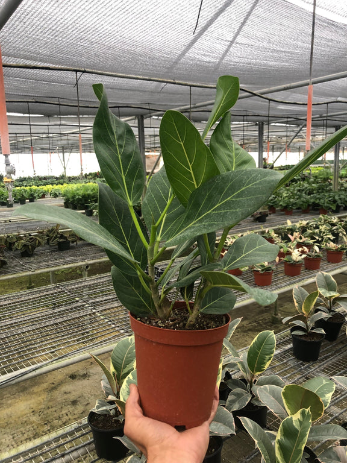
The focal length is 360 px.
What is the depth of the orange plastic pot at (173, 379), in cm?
62.9
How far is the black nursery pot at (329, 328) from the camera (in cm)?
189.8
